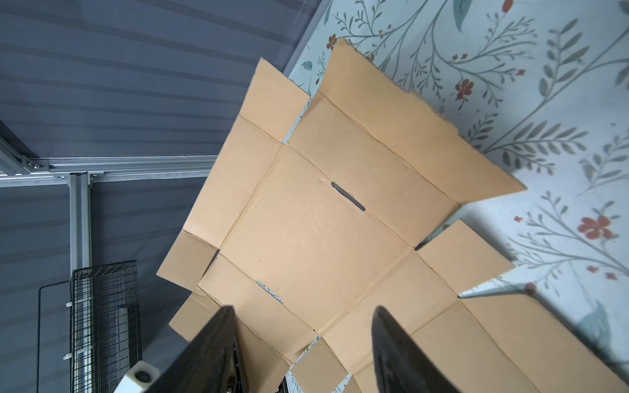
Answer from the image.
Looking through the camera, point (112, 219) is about 522 mm away.
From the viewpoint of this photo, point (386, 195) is 202 mm away.
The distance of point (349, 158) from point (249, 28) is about 283 mm.
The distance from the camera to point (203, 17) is 298 mm.
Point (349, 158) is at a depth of 198 mm.
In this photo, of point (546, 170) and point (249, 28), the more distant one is point (249, 28).
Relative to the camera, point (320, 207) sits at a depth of 216 mm.
